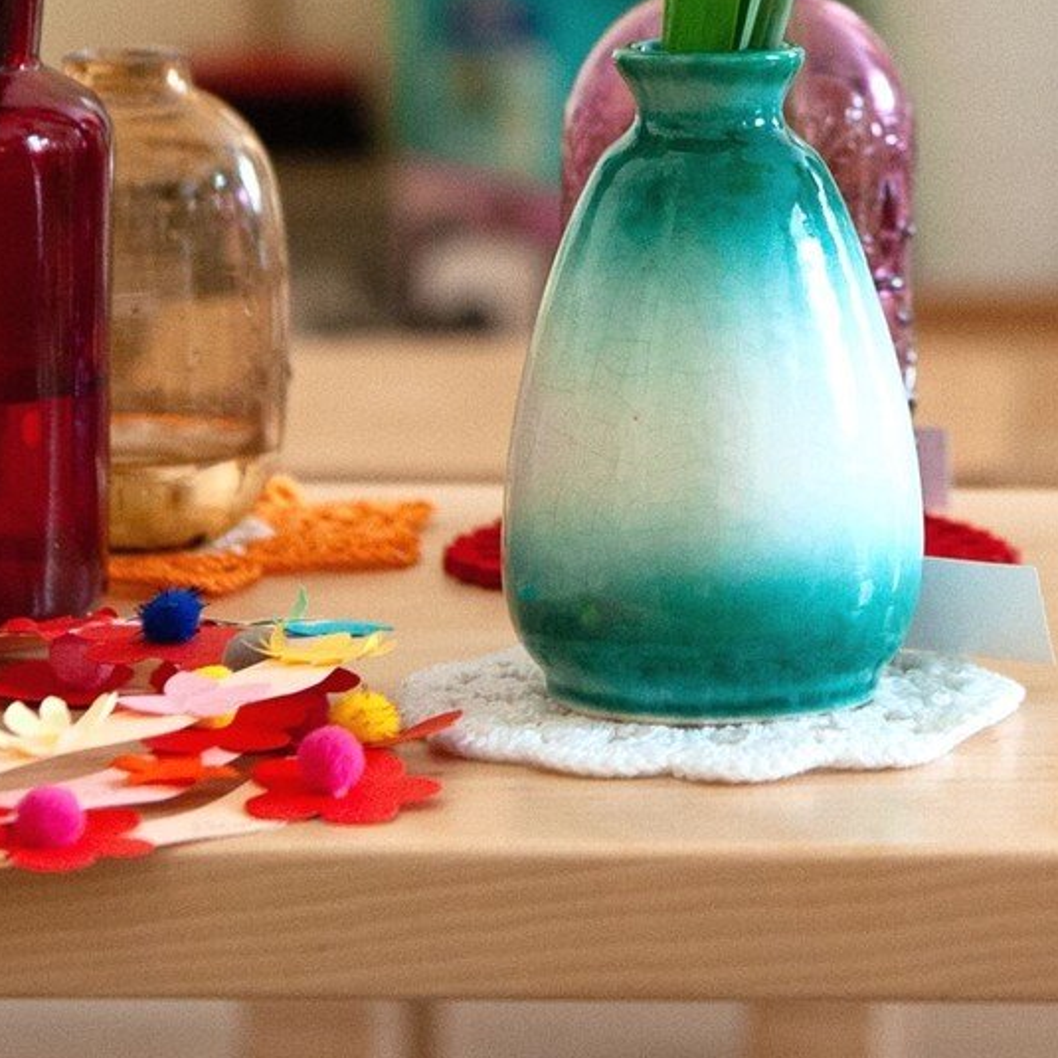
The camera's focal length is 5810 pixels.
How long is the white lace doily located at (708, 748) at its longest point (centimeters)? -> It's about 11.4 cm long.
